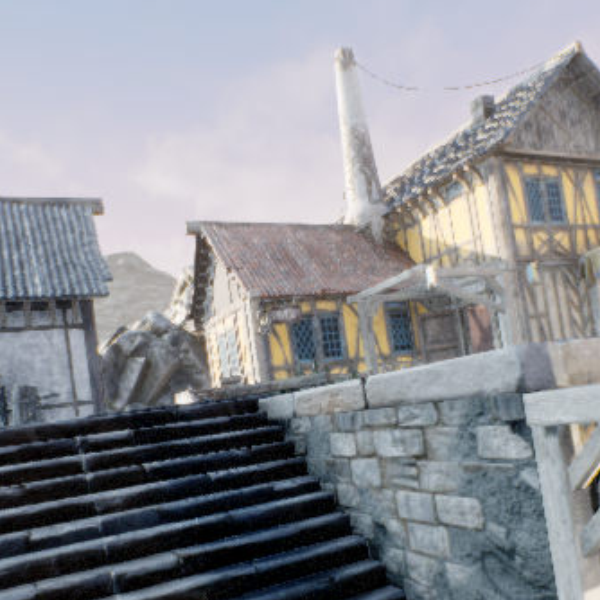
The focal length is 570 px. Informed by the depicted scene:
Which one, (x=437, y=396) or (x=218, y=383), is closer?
(x=437, y=396)

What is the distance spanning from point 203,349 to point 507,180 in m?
13.0

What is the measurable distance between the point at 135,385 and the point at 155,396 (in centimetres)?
88

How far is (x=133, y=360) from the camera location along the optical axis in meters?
23.2

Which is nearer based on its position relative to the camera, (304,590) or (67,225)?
(304,590)

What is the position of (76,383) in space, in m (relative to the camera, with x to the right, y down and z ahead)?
(-5.17, 2.00, 12.99)

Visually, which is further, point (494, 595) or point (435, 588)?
point (435, 588)

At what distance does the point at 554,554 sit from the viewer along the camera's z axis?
10.5 ft

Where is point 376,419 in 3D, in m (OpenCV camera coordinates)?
(0.65, 1.05, 4.82)

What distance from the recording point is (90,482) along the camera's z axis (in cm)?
524

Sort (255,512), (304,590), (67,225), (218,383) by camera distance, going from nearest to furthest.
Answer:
(304,590) < (255,512) < (67,225) < (218,383)

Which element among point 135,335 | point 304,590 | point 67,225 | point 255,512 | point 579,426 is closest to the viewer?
point 579,426

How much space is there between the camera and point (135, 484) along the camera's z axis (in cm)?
541

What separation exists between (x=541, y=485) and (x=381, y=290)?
42.2ft

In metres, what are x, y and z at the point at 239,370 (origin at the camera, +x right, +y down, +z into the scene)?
(-1.76, 2.17, 16.51)

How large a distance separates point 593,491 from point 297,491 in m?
2.99

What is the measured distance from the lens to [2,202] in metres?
14.7

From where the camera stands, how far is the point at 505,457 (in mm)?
3566

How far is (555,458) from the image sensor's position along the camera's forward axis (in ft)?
10.5

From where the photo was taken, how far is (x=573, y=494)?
3.16 meters

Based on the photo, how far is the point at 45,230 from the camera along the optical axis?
14253mm

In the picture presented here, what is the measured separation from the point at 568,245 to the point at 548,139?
3.04 m

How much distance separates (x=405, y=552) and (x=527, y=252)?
44.3ft
